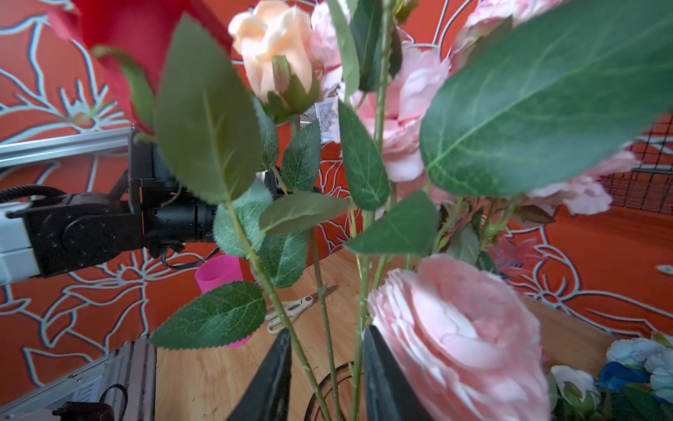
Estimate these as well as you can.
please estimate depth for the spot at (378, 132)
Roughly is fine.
5 inches
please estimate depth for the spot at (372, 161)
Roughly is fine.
5 inches
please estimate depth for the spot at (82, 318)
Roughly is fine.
19 inches
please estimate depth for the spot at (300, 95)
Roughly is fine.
6 inches
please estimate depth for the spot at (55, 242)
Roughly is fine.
8 inches
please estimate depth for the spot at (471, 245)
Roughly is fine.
6 inches
